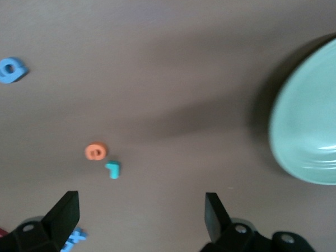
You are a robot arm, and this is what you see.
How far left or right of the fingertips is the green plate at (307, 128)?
Right 201 mm
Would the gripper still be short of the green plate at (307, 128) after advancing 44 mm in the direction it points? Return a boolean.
True
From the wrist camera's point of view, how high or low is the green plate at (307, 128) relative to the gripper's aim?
Up 34 mm
